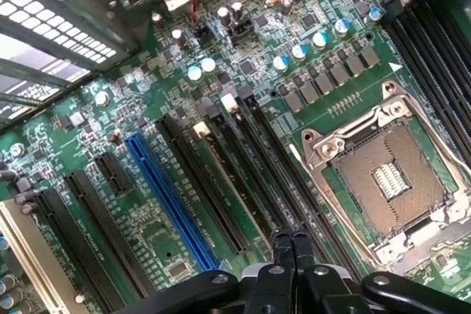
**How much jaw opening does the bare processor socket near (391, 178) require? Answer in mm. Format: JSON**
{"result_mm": 78}

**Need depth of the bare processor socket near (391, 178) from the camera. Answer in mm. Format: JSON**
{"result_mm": 206}

